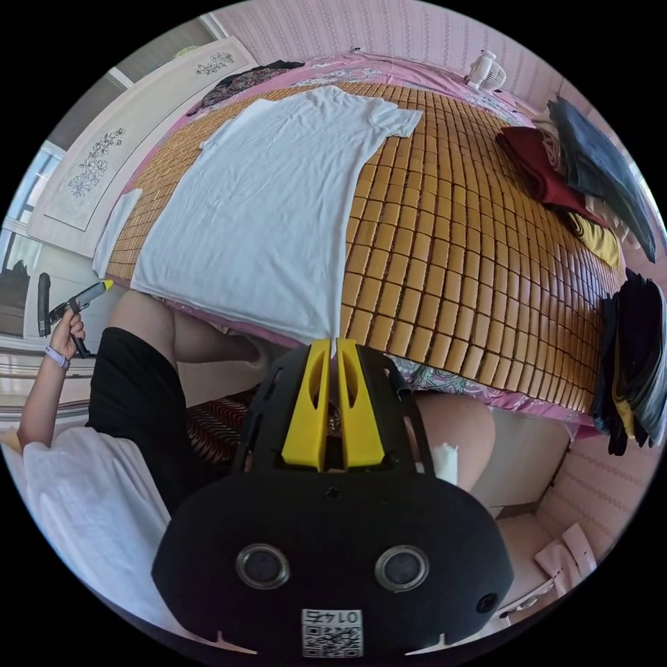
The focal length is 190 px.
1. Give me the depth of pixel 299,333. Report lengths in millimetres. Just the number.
246
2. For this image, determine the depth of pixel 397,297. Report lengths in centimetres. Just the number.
22.7
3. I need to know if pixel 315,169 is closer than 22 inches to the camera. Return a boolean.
True
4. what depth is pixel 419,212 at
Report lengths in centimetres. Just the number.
22.9
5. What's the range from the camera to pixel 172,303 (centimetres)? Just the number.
31.9
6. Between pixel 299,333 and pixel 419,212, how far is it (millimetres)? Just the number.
241
